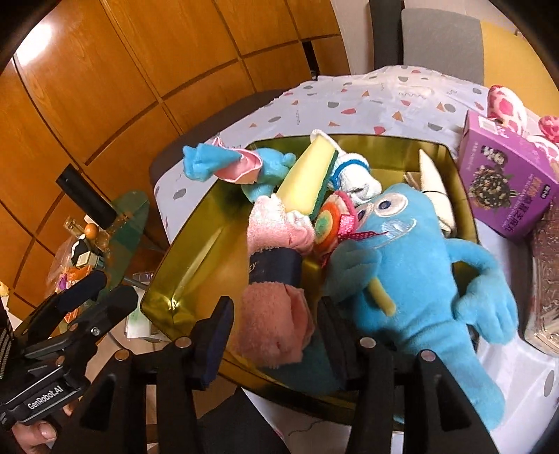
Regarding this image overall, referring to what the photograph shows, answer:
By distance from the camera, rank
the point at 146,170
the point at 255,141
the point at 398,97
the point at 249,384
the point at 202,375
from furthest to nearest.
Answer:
the point at 146,170 > the point at 398,97 > the point at 255,141 > the point at 249,384 > the point at 202,375

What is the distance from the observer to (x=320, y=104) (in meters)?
0.422

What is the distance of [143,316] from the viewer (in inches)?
24.37

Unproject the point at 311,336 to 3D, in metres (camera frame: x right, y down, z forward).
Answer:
(0.022, 0.057, 0.121)

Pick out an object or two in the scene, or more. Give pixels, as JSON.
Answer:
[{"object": "purple box", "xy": [507, 182]}]

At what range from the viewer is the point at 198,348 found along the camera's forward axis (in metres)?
0.074

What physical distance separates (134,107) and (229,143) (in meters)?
0.489

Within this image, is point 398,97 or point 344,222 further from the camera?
point 398,97

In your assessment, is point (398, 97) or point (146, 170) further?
point (146, 170)

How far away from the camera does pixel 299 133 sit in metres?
0.368

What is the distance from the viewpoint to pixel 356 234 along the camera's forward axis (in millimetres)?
131

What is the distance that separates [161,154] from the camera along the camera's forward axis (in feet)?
2.030

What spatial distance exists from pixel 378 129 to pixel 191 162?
30.8 centimetres

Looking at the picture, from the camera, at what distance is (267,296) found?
0.126m

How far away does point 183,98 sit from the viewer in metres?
0.634

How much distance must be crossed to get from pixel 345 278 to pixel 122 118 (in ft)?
2.830

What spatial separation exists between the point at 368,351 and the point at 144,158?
884mm

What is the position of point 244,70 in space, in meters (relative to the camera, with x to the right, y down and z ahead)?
(-0.133, -0.754, 0.700)
